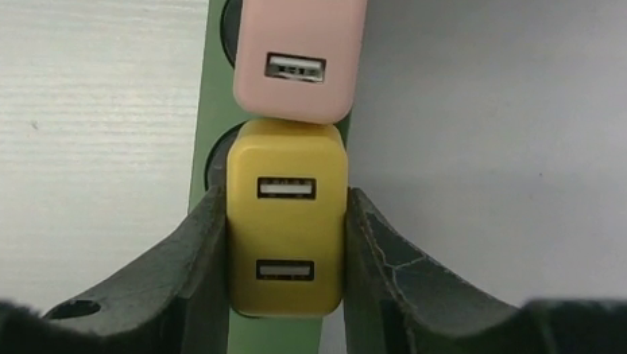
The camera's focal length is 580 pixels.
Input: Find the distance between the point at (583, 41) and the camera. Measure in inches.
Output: approx. 8.0 in
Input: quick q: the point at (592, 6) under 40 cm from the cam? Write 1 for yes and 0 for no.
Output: 1
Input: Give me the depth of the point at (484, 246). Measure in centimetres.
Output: approx. 22.3 cm
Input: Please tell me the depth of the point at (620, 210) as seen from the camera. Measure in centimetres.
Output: approx. 22.0 cm
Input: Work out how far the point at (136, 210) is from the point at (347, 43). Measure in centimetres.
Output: approx. 13.0 cm
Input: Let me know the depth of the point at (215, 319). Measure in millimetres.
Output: approx. 94 mm
